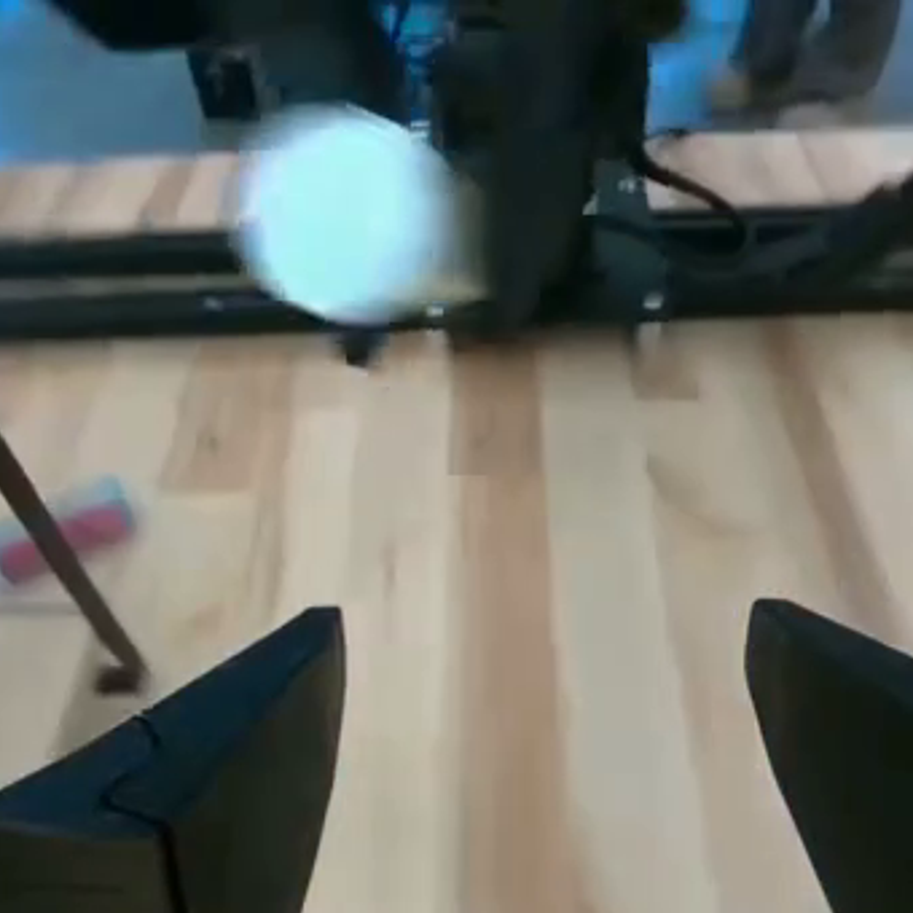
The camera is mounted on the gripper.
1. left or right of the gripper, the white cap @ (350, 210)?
For the white cap @ (350, 210), it's left.
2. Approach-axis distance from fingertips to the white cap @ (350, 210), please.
About 22 mm along the axis.
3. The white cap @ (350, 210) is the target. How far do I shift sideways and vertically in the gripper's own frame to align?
You'd move 25 mm to the left and 51 mm up.
